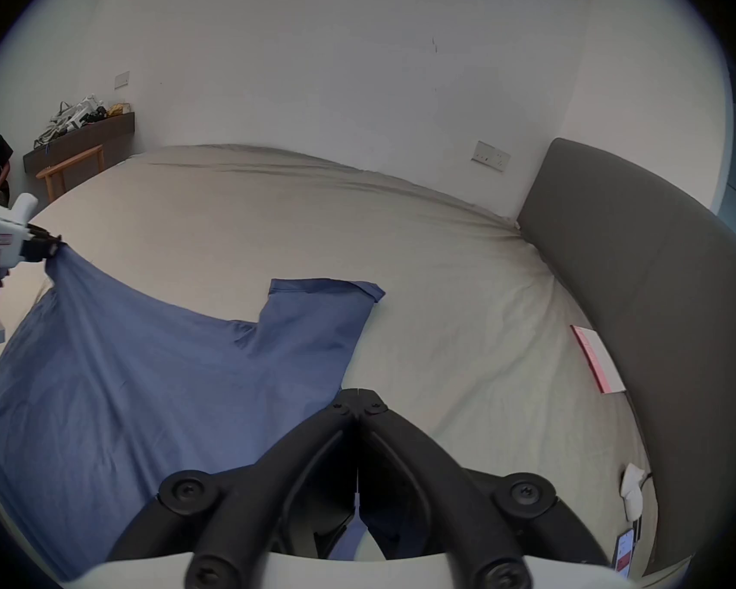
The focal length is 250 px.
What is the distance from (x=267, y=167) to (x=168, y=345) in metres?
0.763

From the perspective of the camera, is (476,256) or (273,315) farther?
(476,256)

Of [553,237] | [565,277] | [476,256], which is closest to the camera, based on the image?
[476,256]

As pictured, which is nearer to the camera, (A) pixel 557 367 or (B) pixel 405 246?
(A) pixel 557 367

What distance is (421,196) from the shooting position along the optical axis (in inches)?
35.48

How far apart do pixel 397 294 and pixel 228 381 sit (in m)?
0.294

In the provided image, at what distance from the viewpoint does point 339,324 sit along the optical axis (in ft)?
1.060

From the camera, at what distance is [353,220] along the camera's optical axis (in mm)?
591

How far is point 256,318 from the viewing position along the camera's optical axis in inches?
12.14

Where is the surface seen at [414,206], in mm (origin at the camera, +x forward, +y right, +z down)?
(785, 159, -295)

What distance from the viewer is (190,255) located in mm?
359

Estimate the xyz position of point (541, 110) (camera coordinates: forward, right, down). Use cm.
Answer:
(70.7, 79.3, -81.7)

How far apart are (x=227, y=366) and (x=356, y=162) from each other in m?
1.006

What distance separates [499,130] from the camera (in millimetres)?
816

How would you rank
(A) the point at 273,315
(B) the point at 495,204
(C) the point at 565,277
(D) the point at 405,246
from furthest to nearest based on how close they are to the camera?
1. (B) the point at 495,204
2. (C) the point at 565,277
3. (D) the point at 405,246
4. (A) the point at 273,315

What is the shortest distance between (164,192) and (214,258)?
41.8cm

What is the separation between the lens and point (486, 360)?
35.4 centimetres

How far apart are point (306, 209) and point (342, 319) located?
368 millimetres

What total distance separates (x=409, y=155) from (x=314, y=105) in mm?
472

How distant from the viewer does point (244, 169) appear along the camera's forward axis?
719mm

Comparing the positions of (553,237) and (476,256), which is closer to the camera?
(476,256)

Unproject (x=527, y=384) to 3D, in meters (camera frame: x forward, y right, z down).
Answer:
(0.334, 0.265, 0.150)

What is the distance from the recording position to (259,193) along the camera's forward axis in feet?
1.947
